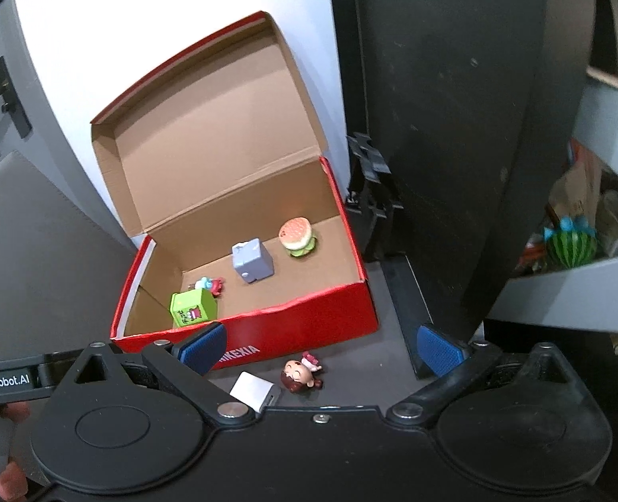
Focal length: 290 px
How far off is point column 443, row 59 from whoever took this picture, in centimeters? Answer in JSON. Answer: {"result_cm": 17.3}
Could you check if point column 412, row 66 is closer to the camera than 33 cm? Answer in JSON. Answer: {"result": true}
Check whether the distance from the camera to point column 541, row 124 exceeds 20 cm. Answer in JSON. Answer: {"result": false}
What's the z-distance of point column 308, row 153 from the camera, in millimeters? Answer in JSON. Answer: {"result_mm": 388}
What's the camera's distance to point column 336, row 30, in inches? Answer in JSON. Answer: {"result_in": 13.0}
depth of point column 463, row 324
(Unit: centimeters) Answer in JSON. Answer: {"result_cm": 19.3}
